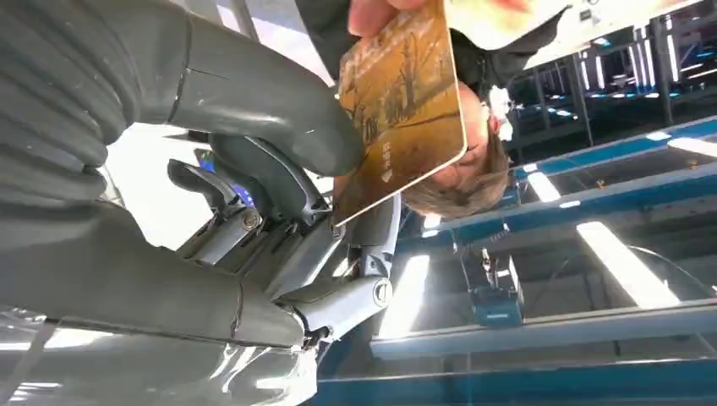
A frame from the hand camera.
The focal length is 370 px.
(1) Tell me the distance from the viewpoint to the spot at (470, 336). [metres] A rough figure will do.
Solution: It's about 2.2 m away.
(2) Give me the range from the camera to the spot at (591, 327). [metres] A rough figure will do.
Solution: The spot at (591, 327) sits about 1.9 m away.
(3) Is the spot at (475, 263) less than 3 m from the camera? Reply YES or NO.
Solution: YES.
(4) Can you tell how far the spot at (428, 381) is from the camera? [metres] A rough figure will do.
Solution: 2.1 m.
(5) the depth at the spot at (585, 323)? [metres] A rough figure will do.
Solution: That's 1.9 m.
(6) Check whether the distance from the camera to the spot at (500, 319) exceeds 1 m. Reply YES or NO.
Solution: YES.
(7) From where this photo was taken, how far away is the spot at (537, 340)? [metres] A rough figure will do.
Solution: That's 2.0 m.
(8) What is the direct line distance between the spot at (585, 323) and the spot at (500, 319)? [metres] A rough figure will do.
Solution: Approximately 0.4 m.
